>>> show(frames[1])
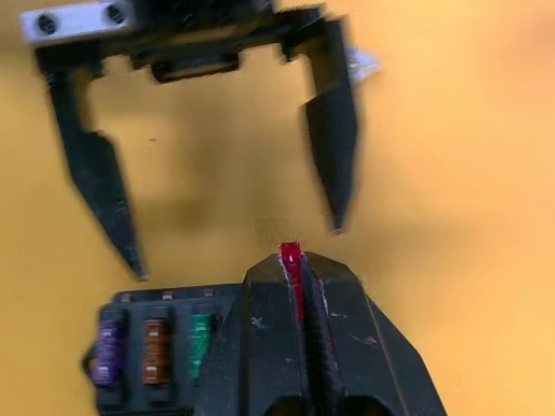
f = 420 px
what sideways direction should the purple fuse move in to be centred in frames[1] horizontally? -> right
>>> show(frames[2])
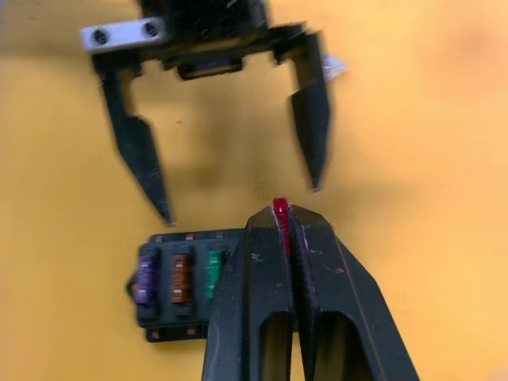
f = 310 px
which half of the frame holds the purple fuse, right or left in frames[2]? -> left
